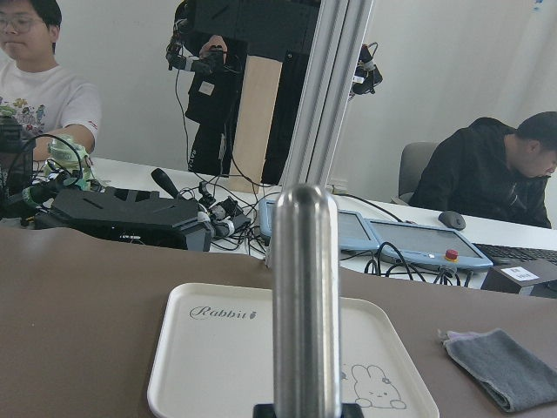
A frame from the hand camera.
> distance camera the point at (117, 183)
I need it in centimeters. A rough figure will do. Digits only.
112
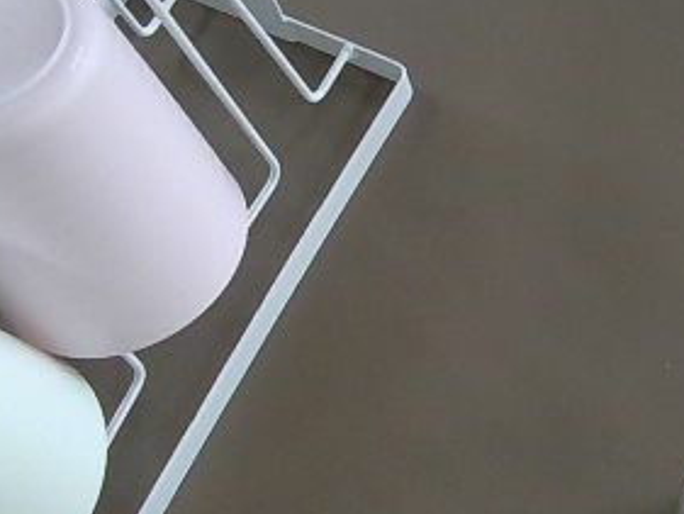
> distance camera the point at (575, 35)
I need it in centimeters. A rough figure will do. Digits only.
43
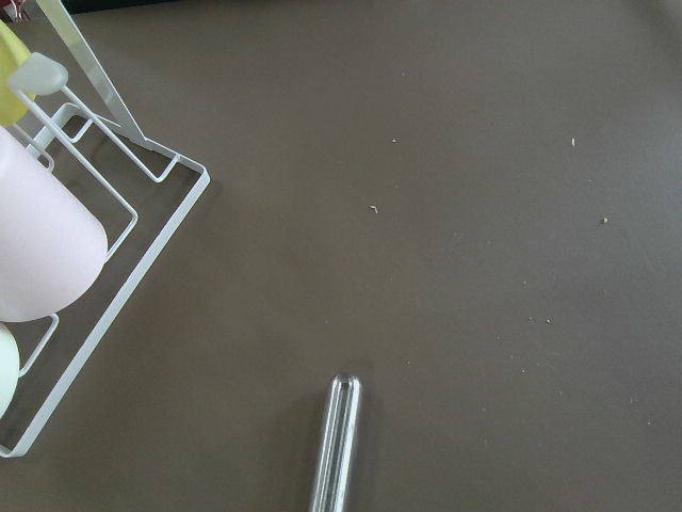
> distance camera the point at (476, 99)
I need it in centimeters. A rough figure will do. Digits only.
42
